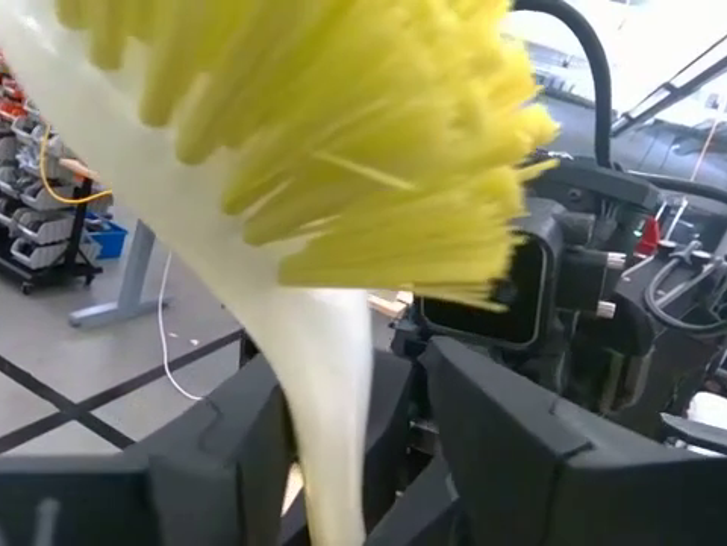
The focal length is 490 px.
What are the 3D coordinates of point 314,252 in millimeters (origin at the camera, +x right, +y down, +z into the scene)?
(-7, -3, 68)

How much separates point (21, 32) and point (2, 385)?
2.248 m

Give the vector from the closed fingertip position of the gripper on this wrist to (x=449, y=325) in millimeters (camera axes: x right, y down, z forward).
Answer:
(31, -1, 75)

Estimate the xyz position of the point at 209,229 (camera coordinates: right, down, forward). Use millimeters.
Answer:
(-21, -6, 66)

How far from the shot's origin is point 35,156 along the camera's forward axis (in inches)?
90.44

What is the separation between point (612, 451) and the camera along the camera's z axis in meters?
0.061

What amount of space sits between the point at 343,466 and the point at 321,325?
1.08 inches

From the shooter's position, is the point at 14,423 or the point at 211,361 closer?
the point at 14,423

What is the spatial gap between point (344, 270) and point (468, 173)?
21mm

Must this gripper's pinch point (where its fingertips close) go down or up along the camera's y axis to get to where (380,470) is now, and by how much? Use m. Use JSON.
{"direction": "down", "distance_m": 0.039}

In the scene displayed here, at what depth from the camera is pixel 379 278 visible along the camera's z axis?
70 mm

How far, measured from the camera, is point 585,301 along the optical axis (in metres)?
0.174

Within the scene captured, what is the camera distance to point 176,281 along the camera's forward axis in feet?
11.066

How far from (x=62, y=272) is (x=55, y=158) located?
0.734 metres

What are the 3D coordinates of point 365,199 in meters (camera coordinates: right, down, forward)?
(0.000, -0.010, 0.065)

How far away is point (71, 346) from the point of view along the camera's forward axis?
2208 mm

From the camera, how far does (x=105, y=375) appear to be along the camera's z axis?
6.908 feet

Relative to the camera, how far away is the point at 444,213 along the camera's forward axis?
0.215 feet

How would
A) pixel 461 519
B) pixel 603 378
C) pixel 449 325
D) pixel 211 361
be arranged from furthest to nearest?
pixel 211 361 → pixel 603 378 → pixel 449 325 → pixel 461 519

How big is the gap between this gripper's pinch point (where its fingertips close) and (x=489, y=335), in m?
0.082

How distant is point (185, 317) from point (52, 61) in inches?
121.20

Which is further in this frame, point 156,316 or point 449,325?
point 156,316

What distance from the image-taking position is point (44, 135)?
88.08 inches

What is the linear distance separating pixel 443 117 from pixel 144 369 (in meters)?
2.486

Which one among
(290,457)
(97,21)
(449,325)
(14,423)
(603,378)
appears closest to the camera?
(97,21)

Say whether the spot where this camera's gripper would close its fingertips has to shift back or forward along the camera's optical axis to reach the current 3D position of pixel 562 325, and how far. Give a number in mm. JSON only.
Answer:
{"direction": "forward", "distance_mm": 68}
